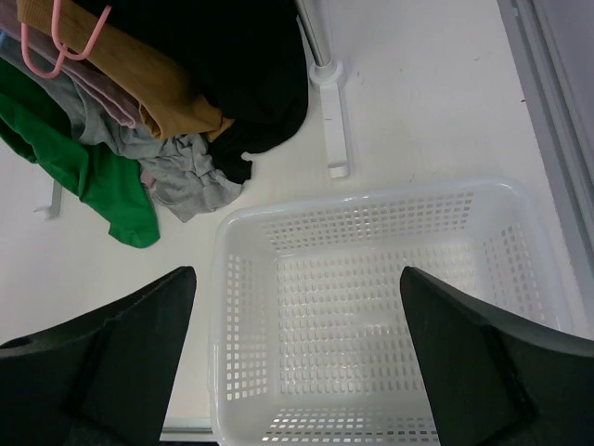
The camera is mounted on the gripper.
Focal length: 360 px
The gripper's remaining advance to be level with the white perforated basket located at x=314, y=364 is 8 cm.
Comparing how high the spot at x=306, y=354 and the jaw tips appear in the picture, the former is lower.
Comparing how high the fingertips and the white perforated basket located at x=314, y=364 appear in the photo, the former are higher.
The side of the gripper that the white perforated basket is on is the right.
